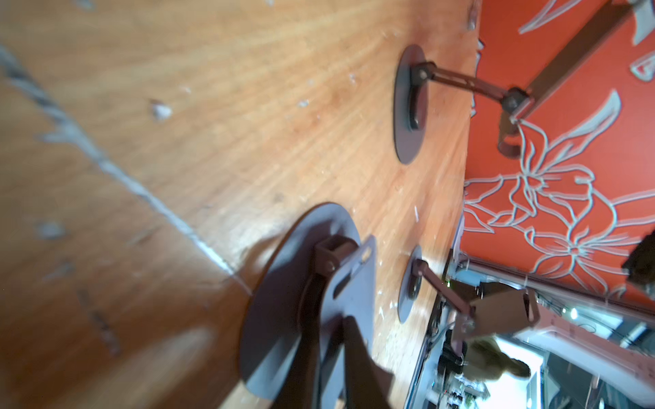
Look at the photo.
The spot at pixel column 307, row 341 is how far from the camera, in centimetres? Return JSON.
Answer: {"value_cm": 7.9}
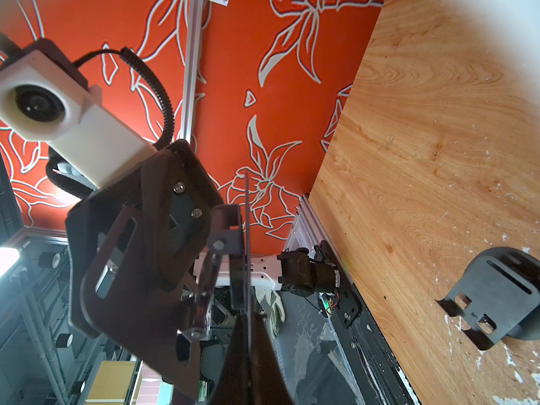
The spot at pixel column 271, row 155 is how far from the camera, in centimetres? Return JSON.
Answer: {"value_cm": 73.4}
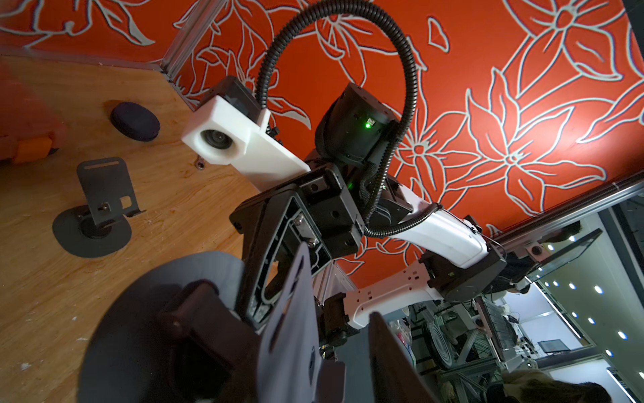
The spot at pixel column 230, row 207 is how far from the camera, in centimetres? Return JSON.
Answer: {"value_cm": 58.8}
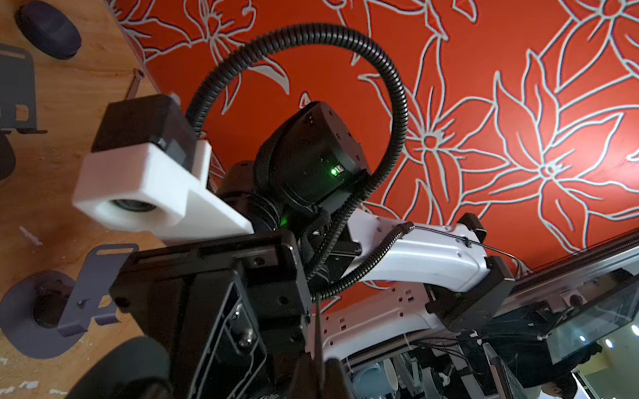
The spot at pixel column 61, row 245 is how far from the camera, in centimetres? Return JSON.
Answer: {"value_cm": 40.7}
